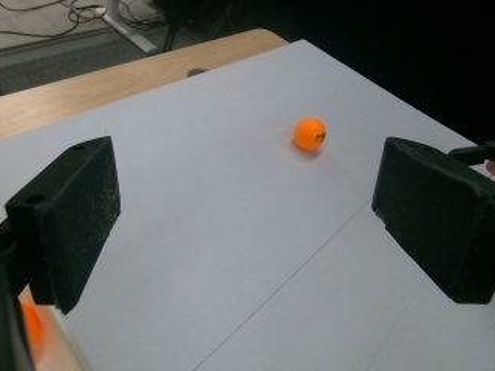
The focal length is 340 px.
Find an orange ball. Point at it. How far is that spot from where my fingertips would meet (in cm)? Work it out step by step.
Where the fingertips would meet: pixel (240, 171), depth ≈ 10.8 cm
Orange ball: pixel (311, 133), depth ≈ 40.9 cm
Ahead = object depth - fingertip depth = 40.9 - 10.8 = 30.1 cm
Right of the fingertips ≈ 10.0 cm
Down from the fingertips ≈ -5.9 cm
Total distance = sqrt(ahead^2 + right^2 + down^2) = sqrt(30.1^2 + 10.0^2 + (-5.9)^2) = 32.3 cm
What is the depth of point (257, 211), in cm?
35.4
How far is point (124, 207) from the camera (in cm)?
32.3
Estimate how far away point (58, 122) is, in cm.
38.1
